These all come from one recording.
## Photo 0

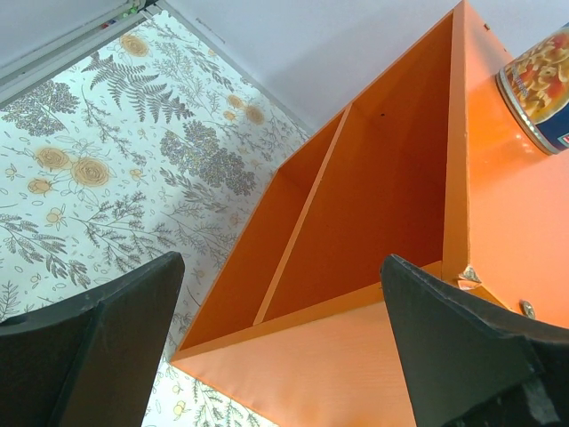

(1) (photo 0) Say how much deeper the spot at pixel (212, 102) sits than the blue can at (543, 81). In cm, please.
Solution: 33.1 cm
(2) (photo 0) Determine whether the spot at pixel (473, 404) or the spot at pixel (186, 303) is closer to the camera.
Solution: the spot at pixel (473, 404)
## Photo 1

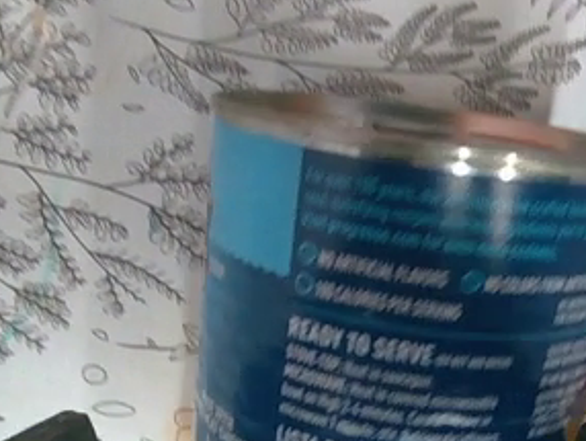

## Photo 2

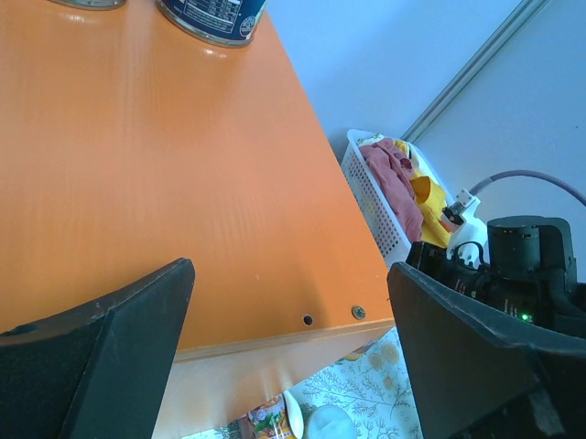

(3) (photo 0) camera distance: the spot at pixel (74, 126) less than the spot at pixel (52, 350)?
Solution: no
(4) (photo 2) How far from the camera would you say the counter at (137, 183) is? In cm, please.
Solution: 17.1 cm
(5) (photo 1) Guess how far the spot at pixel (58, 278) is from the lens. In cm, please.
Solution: 21.3 cm
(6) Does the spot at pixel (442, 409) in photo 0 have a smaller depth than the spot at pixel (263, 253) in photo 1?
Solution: yes
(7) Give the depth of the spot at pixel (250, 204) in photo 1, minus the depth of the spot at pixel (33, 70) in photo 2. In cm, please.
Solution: -4.8 cm
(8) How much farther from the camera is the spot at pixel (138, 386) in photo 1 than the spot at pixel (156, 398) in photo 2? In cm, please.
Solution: 10.3 cm
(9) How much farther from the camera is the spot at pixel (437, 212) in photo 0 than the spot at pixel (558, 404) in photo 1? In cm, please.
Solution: 33.1 cm
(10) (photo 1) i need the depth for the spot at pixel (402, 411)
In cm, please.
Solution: 12.9 cm
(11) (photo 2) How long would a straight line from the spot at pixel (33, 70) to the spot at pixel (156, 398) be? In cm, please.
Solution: 17.6 cm
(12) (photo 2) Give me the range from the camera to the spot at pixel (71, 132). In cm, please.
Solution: 17.0 cm
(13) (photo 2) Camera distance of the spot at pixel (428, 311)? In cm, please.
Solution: 10.3 cm
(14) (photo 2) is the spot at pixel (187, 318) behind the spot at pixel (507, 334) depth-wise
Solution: yes
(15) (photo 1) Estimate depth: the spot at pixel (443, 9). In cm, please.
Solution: 19.7 cm
